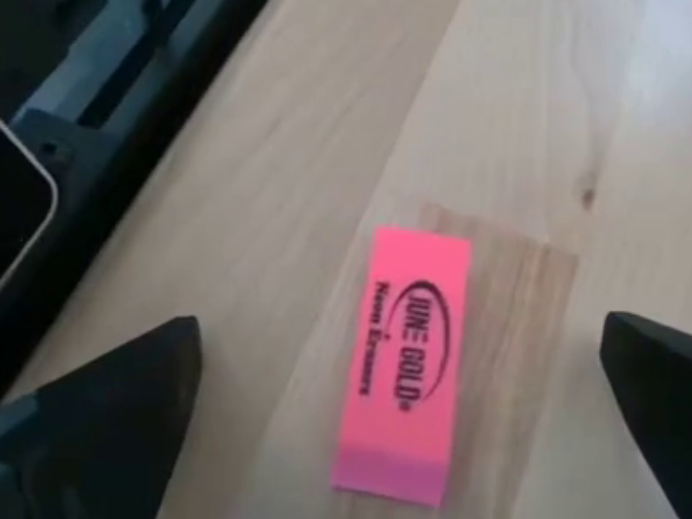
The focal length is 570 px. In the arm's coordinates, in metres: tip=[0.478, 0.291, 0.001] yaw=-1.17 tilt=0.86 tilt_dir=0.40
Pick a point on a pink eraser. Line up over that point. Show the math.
Pink eraser: pixel (406, 362)
Where the gripper would land: (409, 344)
Error right in the picture ≈ -0.001 m
Error up in the picture ≈ -0.004 m
Picture right, in the arm's axes = (cos(yaw), sin(yaw)) = (cos(-1.17), sin(-1.17)) = (0.390, -0.921)
Picture up, in the arm's axes = (-sin(yaw), cos(yaw)) = (0.921, 0.390)
Move = error right · picture right + error up · picture up = -0.001 · (0.390, -0.921) + (-0.004) · (0.921, 0.390) = (-0.004, -0.001) m
New position = tip + move = (0.478, 0.291) + (-0.004, -0.001) = (0.474, 0.290) m
Distance to move = √((-0.004)² + (-0.001)²) = 0.004 m
Already lined up (within 0.02 m)? 0.004 < 0.02, so yes
